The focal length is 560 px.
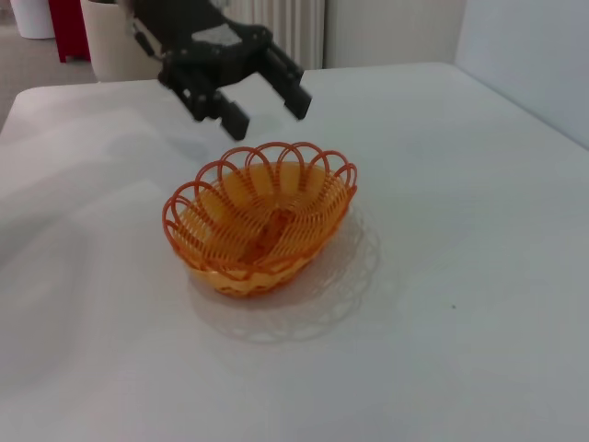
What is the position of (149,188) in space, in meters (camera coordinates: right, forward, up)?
(-0.133, 0.493, 0.030)

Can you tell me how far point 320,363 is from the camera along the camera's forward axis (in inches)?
12.79

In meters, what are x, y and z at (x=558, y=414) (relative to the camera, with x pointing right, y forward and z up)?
(0.136, 0.298, -0.102)

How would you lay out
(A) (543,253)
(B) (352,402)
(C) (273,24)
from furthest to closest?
(C) (273,24) → (A) (543,253) → (B) (352,402)

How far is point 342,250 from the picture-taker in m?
0.419

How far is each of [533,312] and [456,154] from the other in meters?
0.231

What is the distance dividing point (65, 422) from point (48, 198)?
9.54 inches

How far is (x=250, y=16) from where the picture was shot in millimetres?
1467

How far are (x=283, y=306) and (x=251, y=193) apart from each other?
12.0cm

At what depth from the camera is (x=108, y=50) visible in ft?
5.968

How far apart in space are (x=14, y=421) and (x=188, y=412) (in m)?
0.089

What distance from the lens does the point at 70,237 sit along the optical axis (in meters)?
0.429

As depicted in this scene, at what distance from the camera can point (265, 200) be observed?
0.453m

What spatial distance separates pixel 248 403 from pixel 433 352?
114 mm

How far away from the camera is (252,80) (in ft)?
2.416

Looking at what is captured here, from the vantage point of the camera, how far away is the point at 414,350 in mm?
334

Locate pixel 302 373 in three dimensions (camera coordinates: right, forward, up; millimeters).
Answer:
(1, 318, -86)

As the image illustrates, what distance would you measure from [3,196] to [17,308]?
155mm

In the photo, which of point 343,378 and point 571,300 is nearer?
point 343,378

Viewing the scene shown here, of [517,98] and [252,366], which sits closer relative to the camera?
[252,366]

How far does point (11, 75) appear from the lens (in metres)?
2.586

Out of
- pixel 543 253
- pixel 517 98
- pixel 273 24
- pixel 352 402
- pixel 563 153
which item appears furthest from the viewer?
pixel 273 24

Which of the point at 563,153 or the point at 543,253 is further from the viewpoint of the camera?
the point at 563,153
